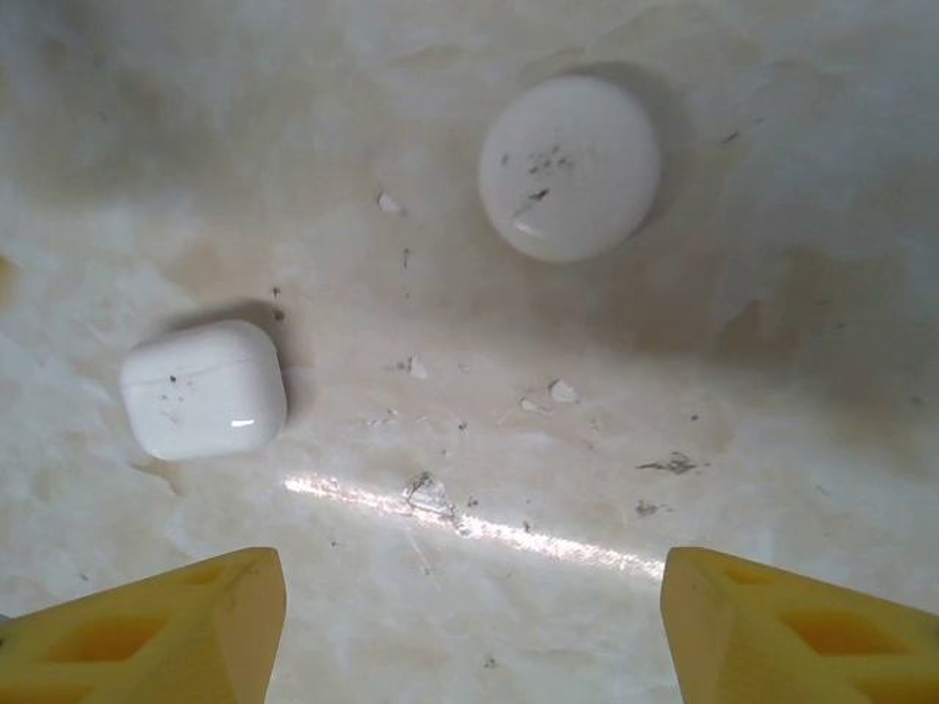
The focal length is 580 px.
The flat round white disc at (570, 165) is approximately 0.049 m in width.
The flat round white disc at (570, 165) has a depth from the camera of 0.151 m.
